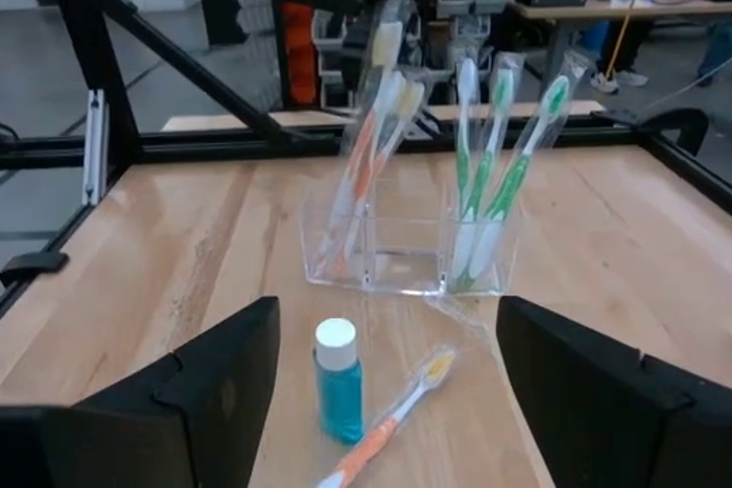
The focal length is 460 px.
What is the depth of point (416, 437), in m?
0.29
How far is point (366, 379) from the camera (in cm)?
32.8
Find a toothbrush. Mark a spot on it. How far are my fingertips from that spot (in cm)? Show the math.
Where the fingertips would meet: at (388, 315), depth ≈ 10.9 cm
Toothbrush: at (554, 103), depth ≈ 34.5 cm
Ahead = object depth − fingertip depth = 34.5 − 10.9 = 23.6 cm
Right of the fingertips ≈ 14.9 cm
Down from the fingertips ≈ -11.9 cm
Straight-line distance = √(ahead² + right² + down²) = √(23.6² + 14.9² + (-11.9)²) = 30.3 cm
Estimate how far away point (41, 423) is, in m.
0.04
